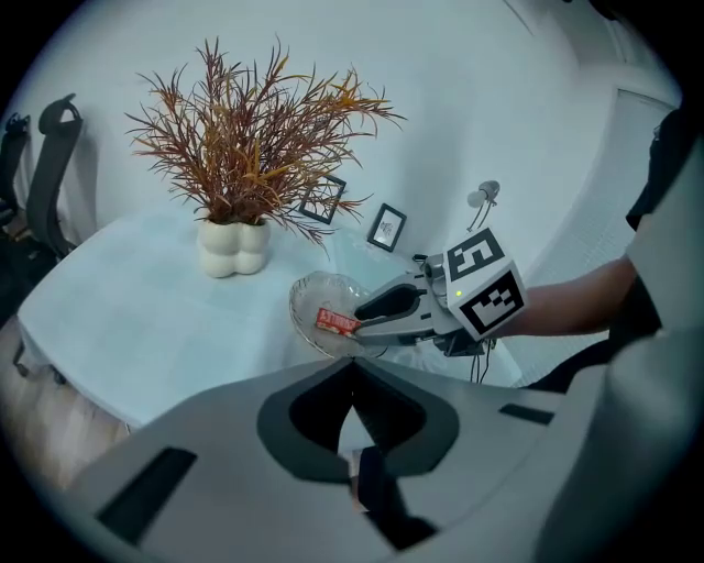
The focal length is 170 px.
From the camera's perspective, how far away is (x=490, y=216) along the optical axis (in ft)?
2.041

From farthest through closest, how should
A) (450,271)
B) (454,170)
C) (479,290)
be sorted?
1. (454,170)
2. (450,271)
3. (479,290)

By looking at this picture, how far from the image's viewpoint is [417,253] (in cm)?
73.3

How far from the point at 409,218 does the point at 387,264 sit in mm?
254

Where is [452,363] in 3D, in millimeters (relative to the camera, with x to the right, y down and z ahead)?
(202, 174, 289)

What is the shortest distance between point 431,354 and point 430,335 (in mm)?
145

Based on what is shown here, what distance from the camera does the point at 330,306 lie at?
0.258m

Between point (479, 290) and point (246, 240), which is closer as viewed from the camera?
point (479, 290)

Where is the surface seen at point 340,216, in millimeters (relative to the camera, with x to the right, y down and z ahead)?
(-47, -227, 586)

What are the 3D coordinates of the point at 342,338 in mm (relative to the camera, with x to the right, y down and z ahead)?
(-15, 82, 221)

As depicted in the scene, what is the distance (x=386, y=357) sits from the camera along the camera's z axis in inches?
9.06

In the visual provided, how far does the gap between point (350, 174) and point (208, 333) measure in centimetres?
56.4

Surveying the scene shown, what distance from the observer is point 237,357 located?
0.450 feet

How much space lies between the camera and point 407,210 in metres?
0.608

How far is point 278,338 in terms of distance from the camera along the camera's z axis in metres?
0.178

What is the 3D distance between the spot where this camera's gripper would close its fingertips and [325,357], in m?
0.097

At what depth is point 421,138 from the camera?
450 mm

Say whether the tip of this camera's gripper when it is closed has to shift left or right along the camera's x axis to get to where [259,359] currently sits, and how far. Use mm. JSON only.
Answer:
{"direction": "left", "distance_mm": 105}

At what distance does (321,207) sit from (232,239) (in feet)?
1.306

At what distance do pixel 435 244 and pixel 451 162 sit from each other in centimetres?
35.9

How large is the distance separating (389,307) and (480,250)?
5.32 inches

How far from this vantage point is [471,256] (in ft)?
0.438

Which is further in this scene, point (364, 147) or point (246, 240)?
point (364, 147)

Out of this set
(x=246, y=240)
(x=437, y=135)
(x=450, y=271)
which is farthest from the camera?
(x=437, y=135)

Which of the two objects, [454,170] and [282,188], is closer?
[282,188]

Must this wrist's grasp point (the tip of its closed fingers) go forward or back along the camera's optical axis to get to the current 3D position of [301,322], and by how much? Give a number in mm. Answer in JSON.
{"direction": "forward", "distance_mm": 95}

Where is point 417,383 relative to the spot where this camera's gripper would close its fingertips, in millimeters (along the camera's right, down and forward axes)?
(22, -4, -41)
